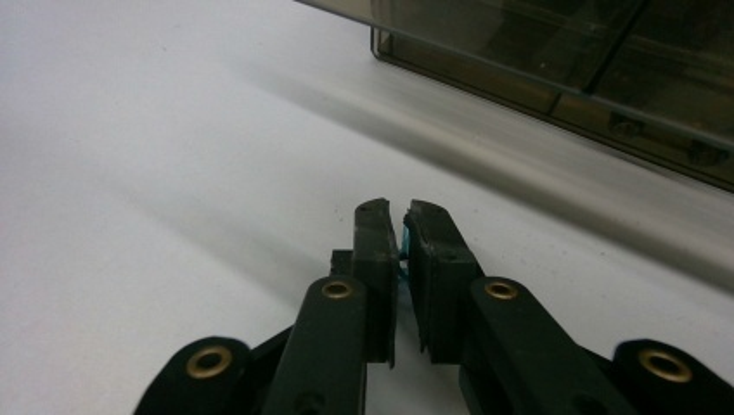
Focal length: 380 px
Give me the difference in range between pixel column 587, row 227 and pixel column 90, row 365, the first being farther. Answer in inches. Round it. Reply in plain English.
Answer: Close to 1 inch.
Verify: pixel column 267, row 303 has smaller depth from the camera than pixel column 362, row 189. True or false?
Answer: True.
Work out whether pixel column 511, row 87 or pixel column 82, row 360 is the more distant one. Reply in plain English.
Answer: Farther: pixel column 511, row 87
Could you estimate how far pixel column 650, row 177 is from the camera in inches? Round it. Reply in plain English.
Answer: The depth is 6 inches.
